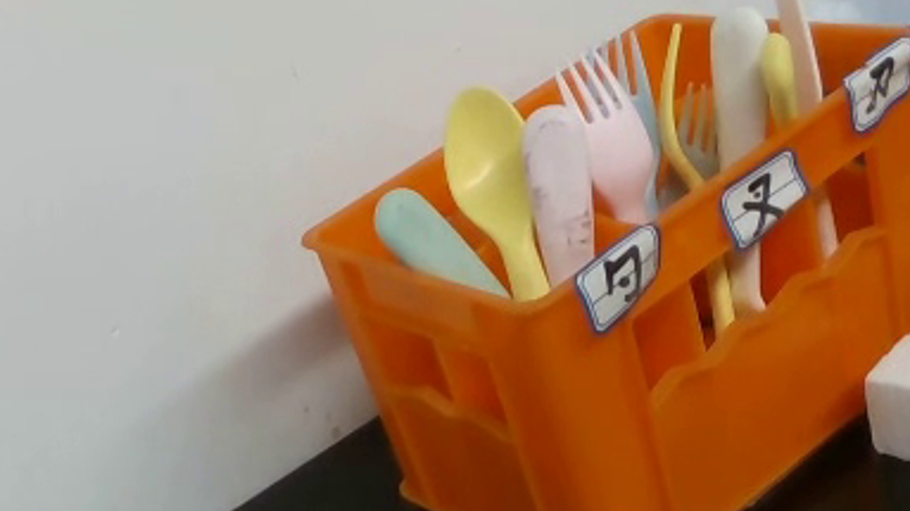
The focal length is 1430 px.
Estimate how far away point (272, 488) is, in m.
0.674
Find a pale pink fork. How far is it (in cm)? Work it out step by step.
Pixel: (618, 141)
Edge pixels: (588, 149), (644, 129)
Span in pixels = sqrt((644 - 588)^2 + (149 - 129)^2) = 59 px
Real span: about 2.2 cm
Distance from the camera = focal length * real span / span in pixels = 1430 * 2.2 / 59 = 53.3 cm
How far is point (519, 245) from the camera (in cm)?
52.0
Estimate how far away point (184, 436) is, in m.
0.647
